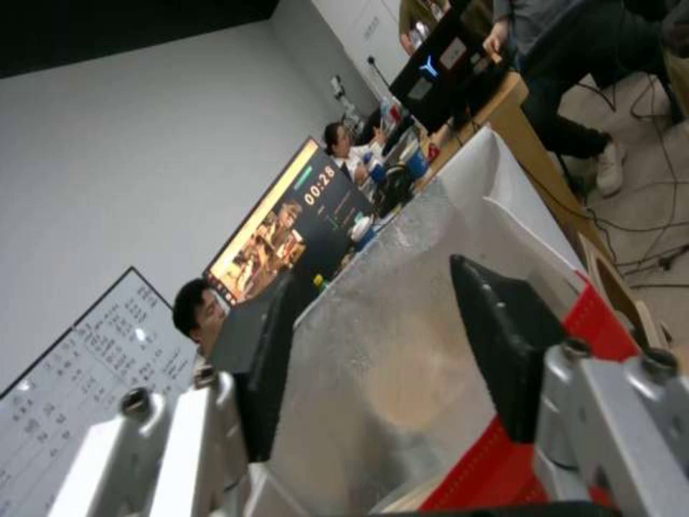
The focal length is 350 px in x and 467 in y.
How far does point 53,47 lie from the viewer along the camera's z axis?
9.075ft

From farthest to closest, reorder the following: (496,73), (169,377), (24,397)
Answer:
(169,377) > (24,397) > (496,73)

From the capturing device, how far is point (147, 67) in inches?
133.63

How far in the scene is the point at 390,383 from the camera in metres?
0.340

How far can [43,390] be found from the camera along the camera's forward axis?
6.076 ft

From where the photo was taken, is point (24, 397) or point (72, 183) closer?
point (24, 397)

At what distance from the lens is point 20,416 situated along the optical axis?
1.754 metres

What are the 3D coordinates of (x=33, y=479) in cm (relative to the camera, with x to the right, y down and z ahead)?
(-151.8, 80.7, 169.5)

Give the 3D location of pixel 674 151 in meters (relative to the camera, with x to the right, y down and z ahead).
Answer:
(1.423, -0.350, 1.481)

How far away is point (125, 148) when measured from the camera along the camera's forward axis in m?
2.865

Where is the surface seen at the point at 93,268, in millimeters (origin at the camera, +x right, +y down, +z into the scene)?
(-1663, 44, 2306)

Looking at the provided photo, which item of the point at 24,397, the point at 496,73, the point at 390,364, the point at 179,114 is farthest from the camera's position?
the point at 179,114

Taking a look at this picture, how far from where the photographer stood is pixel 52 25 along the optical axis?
9.091 ft

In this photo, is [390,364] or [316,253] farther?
[316,253]

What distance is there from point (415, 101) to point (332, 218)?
0.481m

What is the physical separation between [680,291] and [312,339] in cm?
139.8

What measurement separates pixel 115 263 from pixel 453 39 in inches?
93.85

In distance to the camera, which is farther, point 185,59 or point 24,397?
point 185,59

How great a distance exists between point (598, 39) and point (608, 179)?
47.2 cm

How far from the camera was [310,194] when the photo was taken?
54.49 inches

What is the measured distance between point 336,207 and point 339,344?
43.21 inches

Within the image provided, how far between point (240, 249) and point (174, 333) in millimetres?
1508

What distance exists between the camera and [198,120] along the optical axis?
3.556 meters
